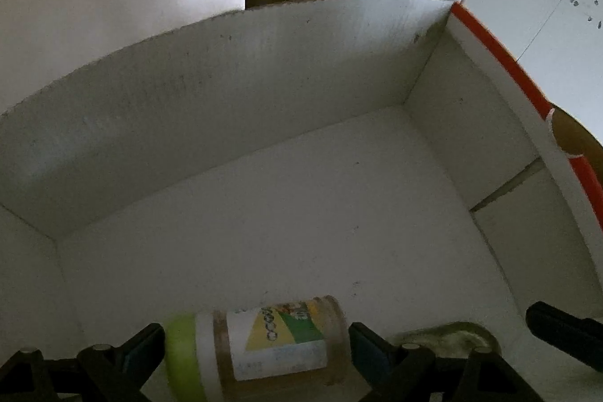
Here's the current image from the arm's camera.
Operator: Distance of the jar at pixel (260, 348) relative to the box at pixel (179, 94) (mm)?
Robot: 116
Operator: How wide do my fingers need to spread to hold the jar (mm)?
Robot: 38
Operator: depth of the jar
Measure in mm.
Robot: 134
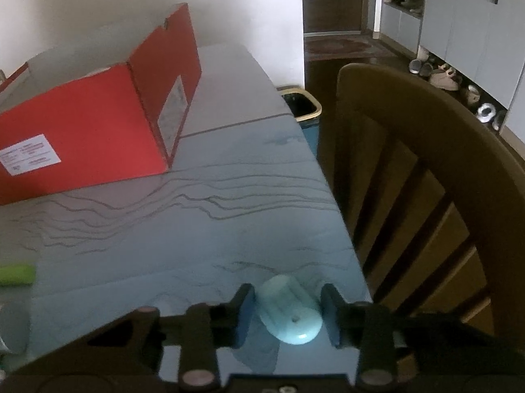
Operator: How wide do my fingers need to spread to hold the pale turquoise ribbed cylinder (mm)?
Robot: 37
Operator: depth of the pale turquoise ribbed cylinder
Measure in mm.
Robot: 134
